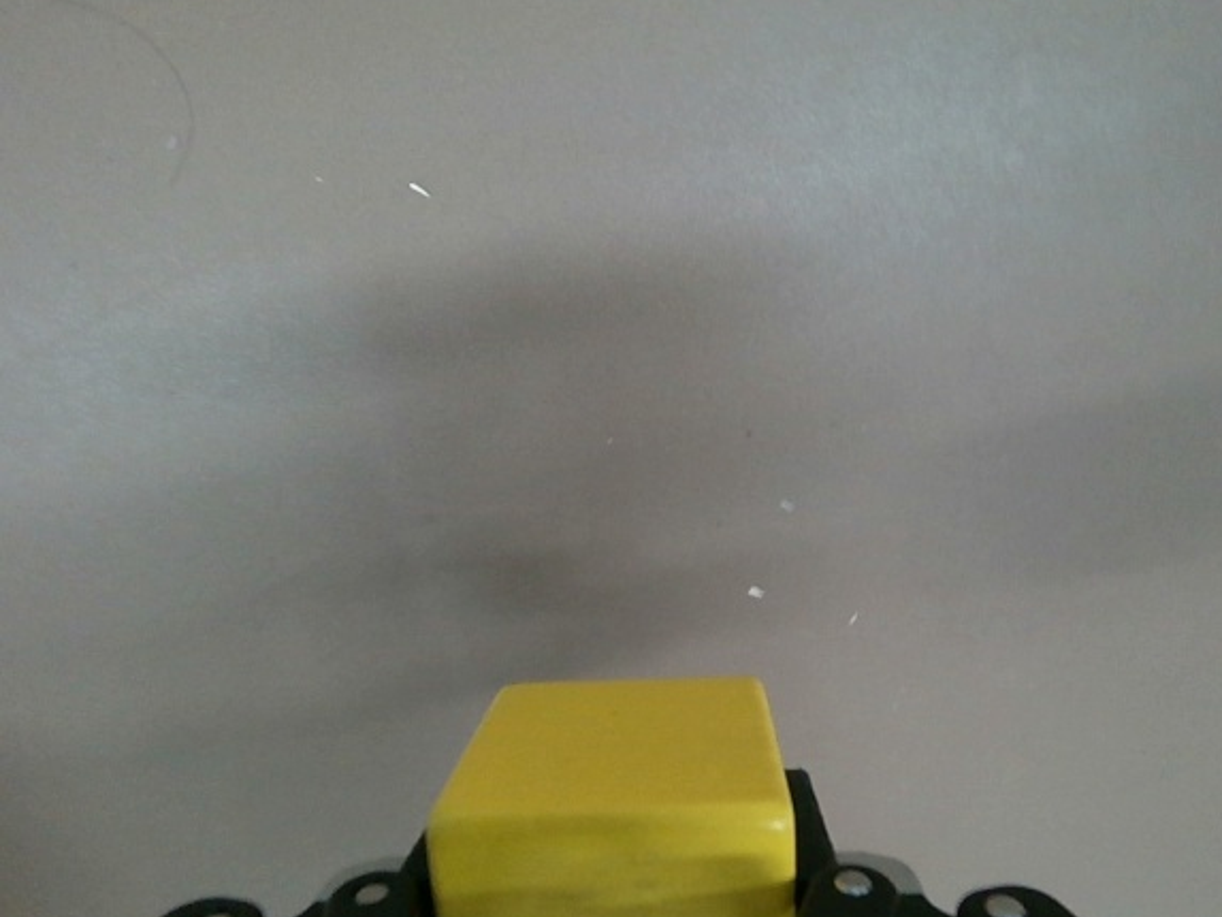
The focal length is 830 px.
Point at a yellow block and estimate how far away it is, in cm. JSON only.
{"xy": [613, 830], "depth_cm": 11.0}
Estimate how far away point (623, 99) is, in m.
0.248
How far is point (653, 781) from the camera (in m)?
0.119
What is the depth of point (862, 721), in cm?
30.9
